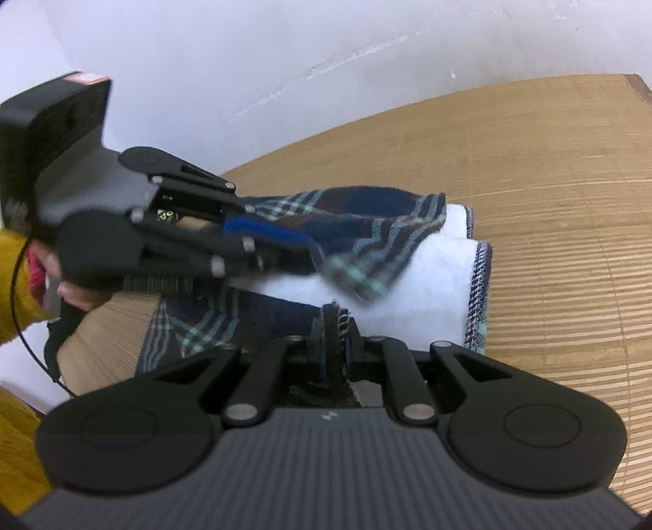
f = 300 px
Query: Estimate, in the real 3D scene, the distance from the point at <338, 490> to the point at <438, 471>. Answer in a sentence.
Result: The point at <338, 490> and the point at <438, 471> sit about 19 mm from each other.
Query: The point at <539, 477> — depth? Answer in a sentence.
Result: The z-distance from the camera to the point at <539, 477> is 37 mm.
Query: Judging by depth only, is the point at <427, 400> nearer to the viewer than the point at <438, 471>? Return a boolean.
Result: False
Query: Give me the range from the camera to the point at <360, 363>. Answer in a sentence.
Result: The point at <360, 363> has a depth from the camera of 98 mm.
Query: Quick one: depth of the point at <327, 506>? Answer in a sentence.
Result: The z-distance from the camera to the point at <327, 506> is 39 mm.
Query: Estimate the distance between the camera and the point at <338, 490>. Answer in a sentence.
Result: The distance between the lens and the point at <338, 490> is 42 mm.
